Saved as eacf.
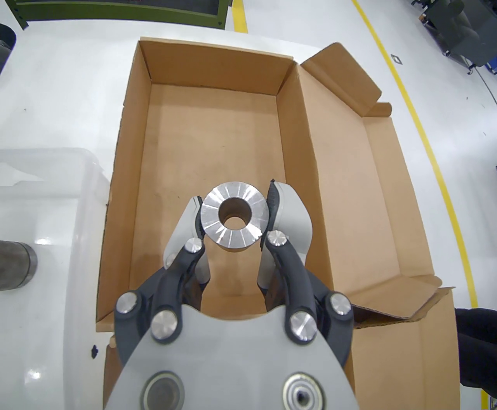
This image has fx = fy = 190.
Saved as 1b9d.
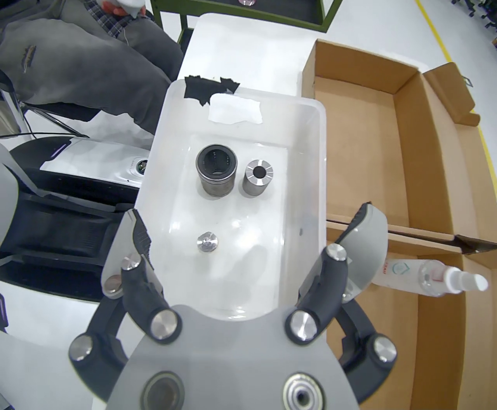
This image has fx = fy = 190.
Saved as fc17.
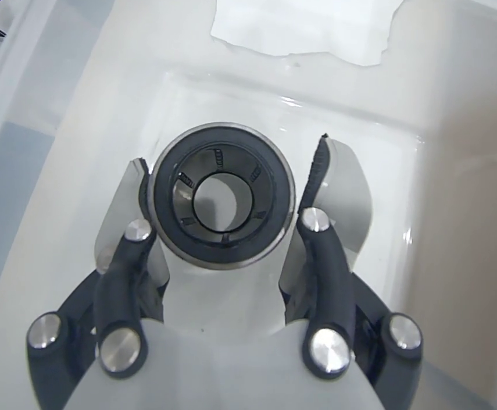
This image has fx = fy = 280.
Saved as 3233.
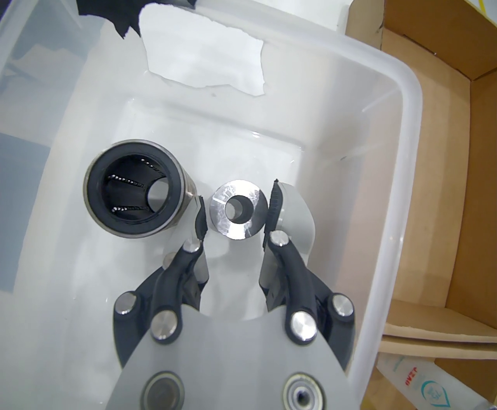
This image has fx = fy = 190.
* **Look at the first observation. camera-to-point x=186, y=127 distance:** 27 cm.
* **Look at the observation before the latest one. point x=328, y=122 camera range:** 17 cm.
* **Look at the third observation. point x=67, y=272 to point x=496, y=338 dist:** 21 cm.
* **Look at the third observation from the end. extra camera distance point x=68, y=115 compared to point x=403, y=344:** 21 cm.
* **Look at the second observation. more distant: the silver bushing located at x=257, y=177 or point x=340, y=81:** Point x=340, y=81.
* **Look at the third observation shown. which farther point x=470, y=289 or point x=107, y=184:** Point x=107, y=184.
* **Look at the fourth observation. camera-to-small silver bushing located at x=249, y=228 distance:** 11 cm.
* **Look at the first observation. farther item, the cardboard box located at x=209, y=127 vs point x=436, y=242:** Point x=436, y=242.
